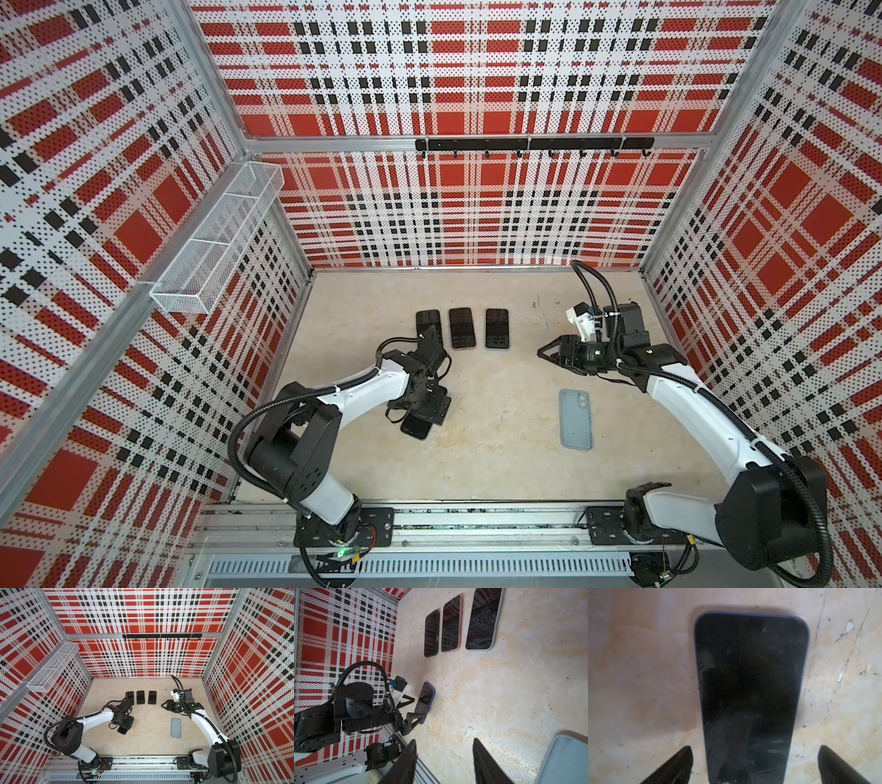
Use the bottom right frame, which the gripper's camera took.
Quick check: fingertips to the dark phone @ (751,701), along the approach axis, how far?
1.9 cm
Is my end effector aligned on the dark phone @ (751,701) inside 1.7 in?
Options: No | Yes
Yes
